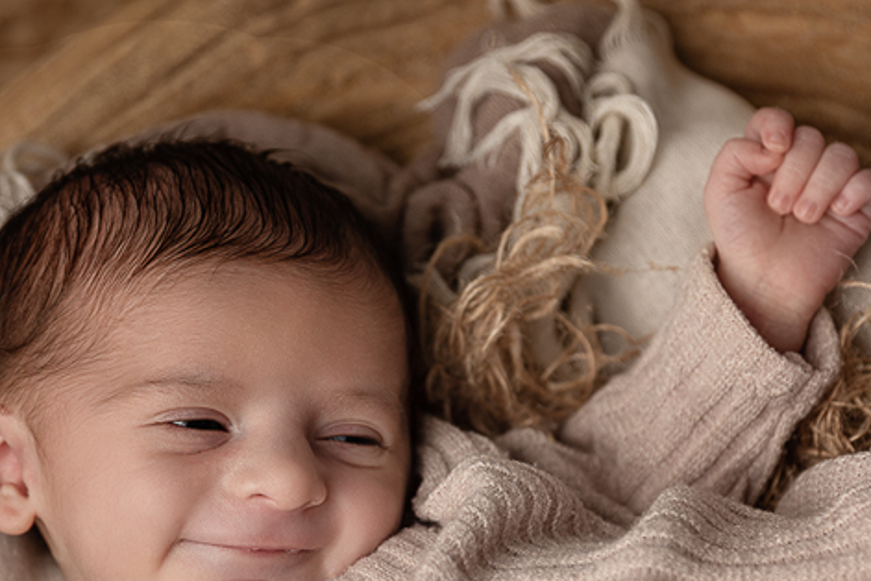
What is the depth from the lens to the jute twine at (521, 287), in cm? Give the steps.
Edges: (549, 134), (549, 430)
Actual size across the line of sight ~ 7.1 cm
Size in the image = 430 - 134 = 296 px
Focal length ~ 2640 px
Depth = focal length * actual size / size in the image = 2640 * 7.1 / 296 = 63.3 cm
